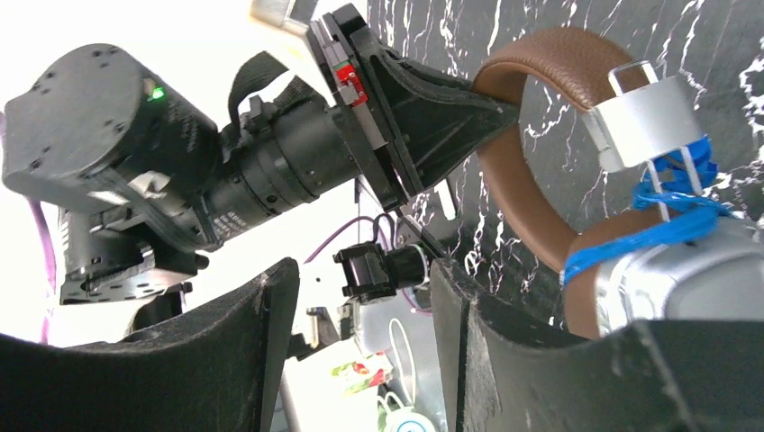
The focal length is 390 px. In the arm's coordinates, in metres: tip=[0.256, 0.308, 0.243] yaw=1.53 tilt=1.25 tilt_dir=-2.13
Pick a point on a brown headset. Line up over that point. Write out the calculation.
Brown headset: pixel (563, 56)
Where the gripper would land: (725, 195)
Error right in the picture ≈ -0.005 m
Error up in the picture ≈ 0.075 m
Picture right, in the arm's axes = (cos(yaw), sin(yaw)) = (cos(1.53), sin(1.53)) = (0.041, 0.999)
Picture up, in the arm's axes = (-sin(yaw), cos(yaw)) = (-0.999, 0.041)
Move = error right × picture right + error up × picture up = -0.005 × (0.041, 0.999) + 0.075 × (-0.999, 0.041) = (-0.075, -0.002) m
Target = tip + move = (0.256, 0.308) + (-0.075, -0.002) = (0.181, 0.306) m
Length of the move = √((-0.075)² + (-0.002)²) = 0.075 m
Lined up already (within 0.02 m)? 0.075 ≥ 0.02, so no
